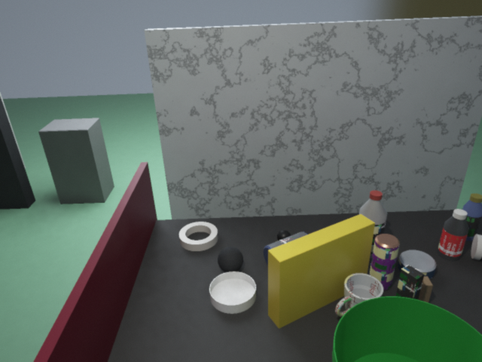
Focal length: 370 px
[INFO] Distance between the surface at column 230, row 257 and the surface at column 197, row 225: 22.6 cm
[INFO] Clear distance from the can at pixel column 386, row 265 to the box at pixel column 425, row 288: 5.7 cm
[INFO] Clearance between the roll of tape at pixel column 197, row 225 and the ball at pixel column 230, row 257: 8.0 cm
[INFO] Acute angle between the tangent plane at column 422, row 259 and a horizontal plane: 0 deg
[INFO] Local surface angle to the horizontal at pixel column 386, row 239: 0 deg
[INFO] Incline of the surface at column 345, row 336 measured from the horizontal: 84 deg
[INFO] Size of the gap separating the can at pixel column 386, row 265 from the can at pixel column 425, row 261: 4.6 cm
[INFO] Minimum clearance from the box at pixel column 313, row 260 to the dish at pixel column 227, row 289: 4.7 cm
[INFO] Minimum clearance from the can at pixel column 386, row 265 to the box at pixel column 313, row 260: 1.0 cm
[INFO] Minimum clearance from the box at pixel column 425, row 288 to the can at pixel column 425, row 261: 4.7 cm
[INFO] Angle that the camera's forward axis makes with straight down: 62 deg
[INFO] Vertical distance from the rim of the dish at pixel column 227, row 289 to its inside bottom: 2.2 cm
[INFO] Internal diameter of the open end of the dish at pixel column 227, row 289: 10.7 cm
